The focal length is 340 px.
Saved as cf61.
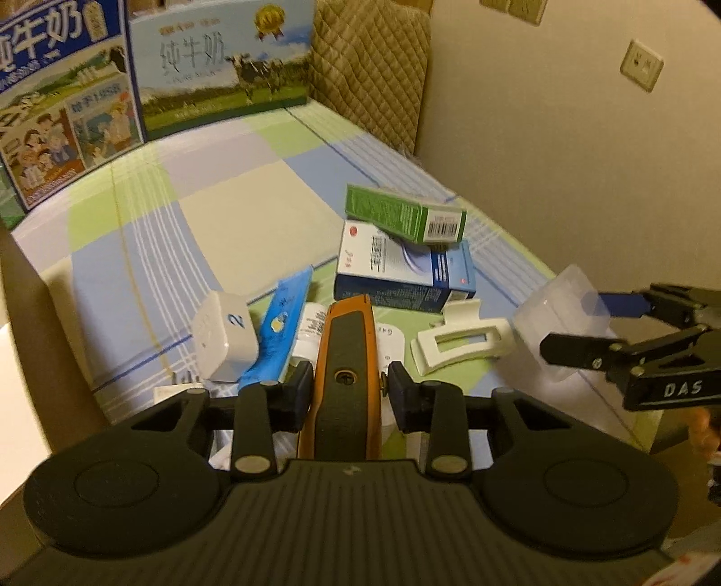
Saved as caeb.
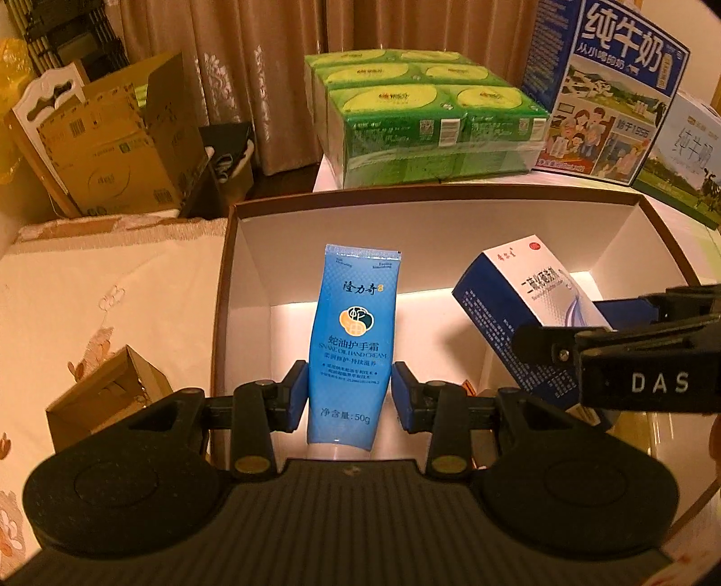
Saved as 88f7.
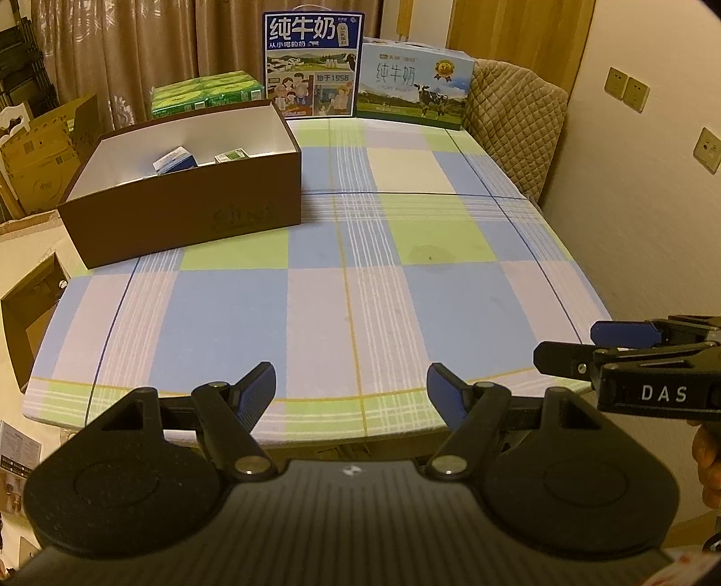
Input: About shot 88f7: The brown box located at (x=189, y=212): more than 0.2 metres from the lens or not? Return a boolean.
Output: true
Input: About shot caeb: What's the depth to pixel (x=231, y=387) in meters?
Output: Roughly 0.145 metres from the viewpoint.
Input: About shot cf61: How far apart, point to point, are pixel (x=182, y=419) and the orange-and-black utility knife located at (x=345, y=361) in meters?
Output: approx 0.081 metres
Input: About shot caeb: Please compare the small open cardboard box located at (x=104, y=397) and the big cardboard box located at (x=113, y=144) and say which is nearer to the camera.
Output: That would be the small open cardboard box.
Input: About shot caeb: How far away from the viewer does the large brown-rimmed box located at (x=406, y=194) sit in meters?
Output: I'd say 0.199 metres.
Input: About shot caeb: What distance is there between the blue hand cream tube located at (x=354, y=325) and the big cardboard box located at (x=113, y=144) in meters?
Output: approx 0.853 metres
